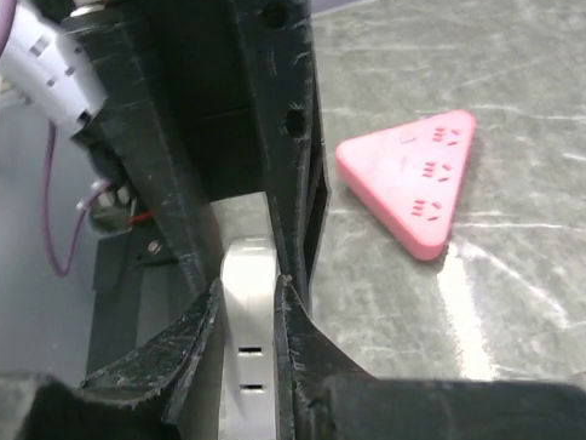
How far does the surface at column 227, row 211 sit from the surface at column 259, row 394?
Somewhere around 0.383 meters.
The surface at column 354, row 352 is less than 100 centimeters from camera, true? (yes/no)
Yes
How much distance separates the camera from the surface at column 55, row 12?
Roughly 0.260 meters from the viewpoint.
